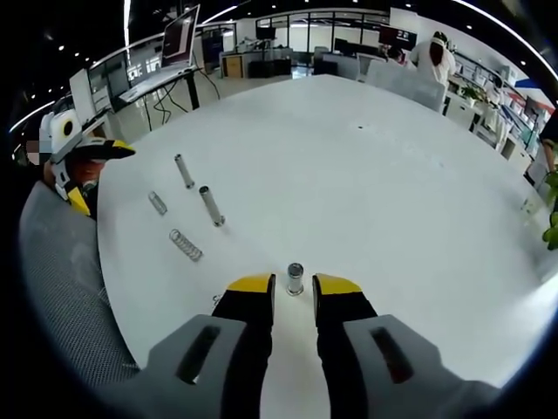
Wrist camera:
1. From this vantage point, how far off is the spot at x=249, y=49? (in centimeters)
Looks like 327.5 cm.
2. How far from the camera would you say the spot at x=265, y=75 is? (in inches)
I'd estimate 134.4 in.
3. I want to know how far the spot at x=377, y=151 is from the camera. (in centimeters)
37.5 cm or so.
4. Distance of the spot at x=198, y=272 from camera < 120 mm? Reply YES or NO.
NO
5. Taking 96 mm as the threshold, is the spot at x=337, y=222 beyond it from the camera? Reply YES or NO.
YES
